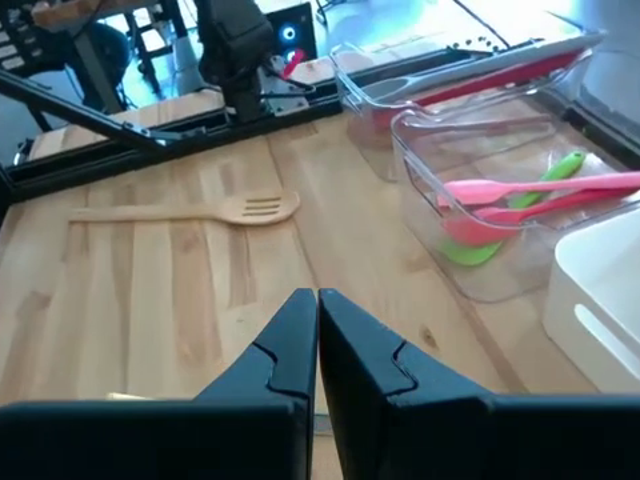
Going by depth from the camera, is the spot at pixel (146, 322) the nearer one relative to the spot at pixel (408, 83)?
Answer: Yes.
Is the spot at pixel (206, 46) located more distant from the camera compared to the spot at pixel (143, 35)?
Answer: No.
camera to the spot at pixel (567, 67) distance pls
Round it. Spell it out.
Answer: Forty-eight centimetres.
If I'm looking through this camera, how far away is the spot at pixel (19, 176)? Round it. Spell it out.
Answer: Fifty-eight centimetres.
What's the range from the camera to the spot at pixel (171, 274)? Round it. Spell it out.
Answer: Forty-five centimetres.
